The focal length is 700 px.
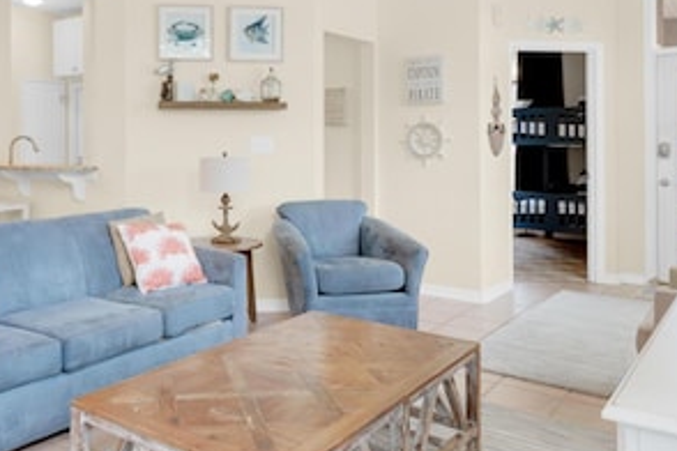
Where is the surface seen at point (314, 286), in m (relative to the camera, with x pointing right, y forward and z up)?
(-0.17, 4.26, -0.34)

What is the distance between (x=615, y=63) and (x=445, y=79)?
1.77m

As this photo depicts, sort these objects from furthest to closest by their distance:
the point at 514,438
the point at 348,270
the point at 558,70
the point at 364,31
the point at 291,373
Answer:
the point at 558,70 → the point at 364,31 → the point at 348,270 → the point at 514,438 → the point at 291,373

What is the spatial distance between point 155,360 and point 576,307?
3.52m

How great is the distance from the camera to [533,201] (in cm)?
919

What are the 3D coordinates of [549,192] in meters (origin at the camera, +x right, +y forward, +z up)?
(2.44, 9.13, 0.46)

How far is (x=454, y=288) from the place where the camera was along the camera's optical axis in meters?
5.87

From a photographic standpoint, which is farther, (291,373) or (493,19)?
(493,19)

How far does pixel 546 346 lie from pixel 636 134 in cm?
275

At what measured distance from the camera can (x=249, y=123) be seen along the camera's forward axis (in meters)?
4.95

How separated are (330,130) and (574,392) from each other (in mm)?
3080

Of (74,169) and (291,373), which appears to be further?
(74,169)

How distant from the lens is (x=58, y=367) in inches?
109

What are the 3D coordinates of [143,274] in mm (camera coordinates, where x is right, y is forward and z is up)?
(-1016, 3580, -257)

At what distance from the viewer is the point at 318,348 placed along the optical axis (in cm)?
276

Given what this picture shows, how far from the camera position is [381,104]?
5.94 meters

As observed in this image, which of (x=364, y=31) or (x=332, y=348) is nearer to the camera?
(x=332, y=348)

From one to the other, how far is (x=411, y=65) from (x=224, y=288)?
2.87 metres

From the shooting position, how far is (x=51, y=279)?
3.31m

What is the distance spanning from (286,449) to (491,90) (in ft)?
14.5

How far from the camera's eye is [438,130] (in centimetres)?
575

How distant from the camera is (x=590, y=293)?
20.5 feet

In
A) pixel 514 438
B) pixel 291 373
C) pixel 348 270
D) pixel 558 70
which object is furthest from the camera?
pixel 558 70
